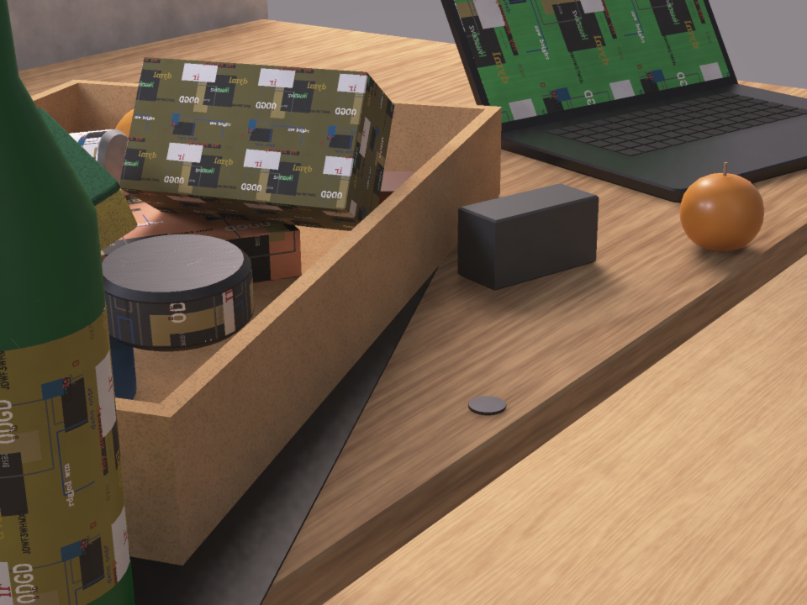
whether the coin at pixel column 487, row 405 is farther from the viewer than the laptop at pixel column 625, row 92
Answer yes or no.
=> no
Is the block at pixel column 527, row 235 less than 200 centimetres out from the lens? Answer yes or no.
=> yes
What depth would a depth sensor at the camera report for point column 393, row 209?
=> roughly 86.7 centimetres
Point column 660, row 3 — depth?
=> roughly 145.4 centimetres
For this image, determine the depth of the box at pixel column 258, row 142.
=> roughly 90.0 centimetres
